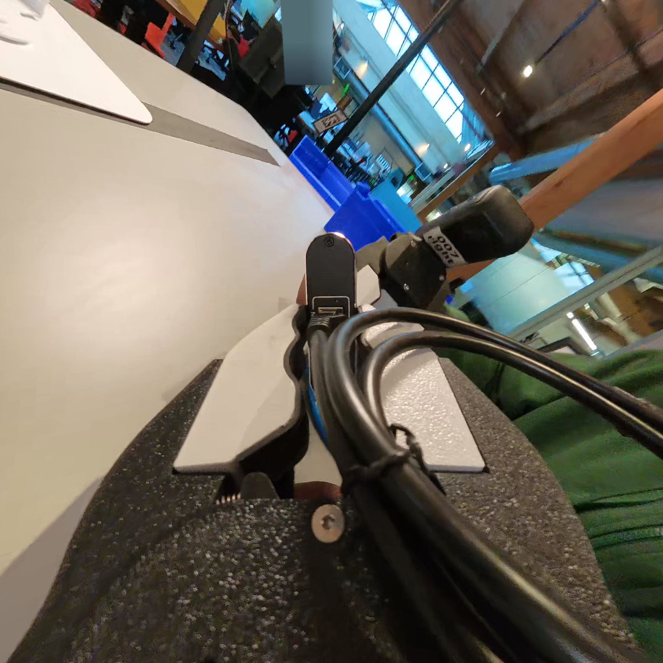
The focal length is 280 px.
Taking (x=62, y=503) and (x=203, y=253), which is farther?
(x=203, y=253)

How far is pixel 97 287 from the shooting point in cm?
14.8

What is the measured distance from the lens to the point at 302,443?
0.257ft

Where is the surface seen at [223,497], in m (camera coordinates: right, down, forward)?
(-0.023, 0.035, 0.060)

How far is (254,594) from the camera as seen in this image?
4.2 centimetres

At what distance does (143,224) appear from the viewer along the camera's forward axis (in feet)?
0.658

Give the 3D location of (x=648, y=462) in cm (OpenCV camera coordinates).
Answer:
(27.6, 11.5, 24.8)

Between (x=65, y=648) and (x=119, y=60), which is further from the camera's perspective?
(x=119, y=60)

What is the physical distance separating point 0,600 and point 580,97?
17.083ft

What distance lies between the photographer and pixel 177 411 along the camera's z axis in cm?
7.5

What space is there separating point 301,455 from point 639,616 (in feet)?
0.933

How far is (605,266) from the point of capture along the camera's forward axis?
3.732 meters

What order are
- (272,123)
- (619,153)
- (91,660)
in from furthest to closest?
(272,123) → (619,153) → (91,660)

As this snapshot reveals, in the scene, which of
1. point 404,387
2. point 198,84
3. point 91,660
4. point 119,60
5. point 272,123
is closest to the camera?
point 91,660

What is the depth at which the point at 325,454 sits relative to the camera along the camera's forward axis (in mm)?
198

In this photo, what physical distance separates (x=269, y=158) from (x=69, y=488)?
0.618 m

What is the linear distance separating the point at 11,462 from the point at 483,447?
0.143 meters

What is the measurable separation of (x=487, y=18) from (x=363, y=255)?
6197 millimetres

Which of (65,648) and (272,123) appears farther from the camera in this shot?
(272,123)

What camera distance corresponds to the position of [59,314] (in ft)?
0.420

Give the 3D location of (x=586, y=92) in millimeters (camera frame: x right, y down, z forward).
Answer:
(2869, -2680, 3197)

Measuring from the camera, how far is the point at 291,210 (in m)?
0.478

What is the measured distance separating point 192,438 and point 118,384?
0.088 meters
